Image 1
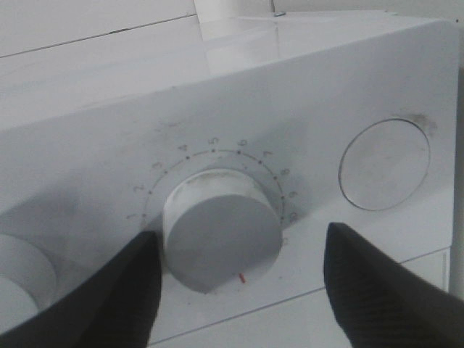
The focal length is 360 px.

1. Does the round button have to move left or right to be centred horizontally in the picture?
left
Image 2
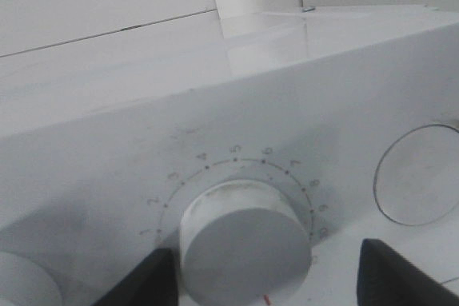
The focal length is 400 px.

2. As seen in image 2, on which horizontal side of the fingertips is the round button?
right
